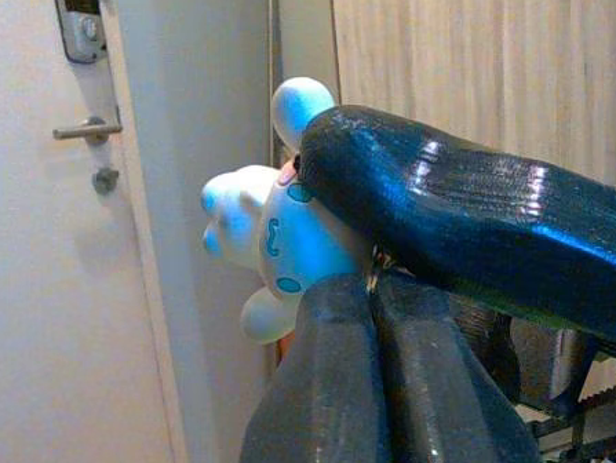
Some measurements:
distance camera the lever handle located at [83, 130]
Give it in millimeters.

850

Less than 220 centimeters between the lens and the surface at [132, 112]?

Yes

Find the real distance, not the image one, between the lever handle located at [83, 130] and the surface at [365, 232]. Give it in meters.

0.840

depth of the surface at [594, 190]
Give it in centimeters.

8.9

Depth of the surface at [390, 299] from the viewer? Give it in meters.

0.087

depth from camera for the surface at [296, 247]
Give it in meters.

0.116

